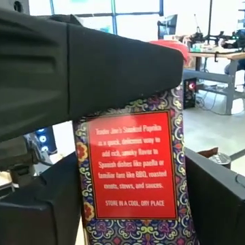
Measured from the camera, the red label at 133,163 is 0.3 feet away.
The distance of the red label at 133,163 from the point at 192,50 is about 11.8 feet.
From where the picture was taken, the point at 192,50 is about 11.0 feet away.
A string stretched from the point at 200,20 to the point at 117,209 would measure 13.6 feet.
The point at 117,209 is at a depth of 0.3 feet.
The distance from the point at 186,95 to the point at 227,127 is 2.9 feet.
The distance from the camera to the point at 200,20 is 12.0 feet.
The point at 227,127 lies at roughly 9.1 feet from the camera.
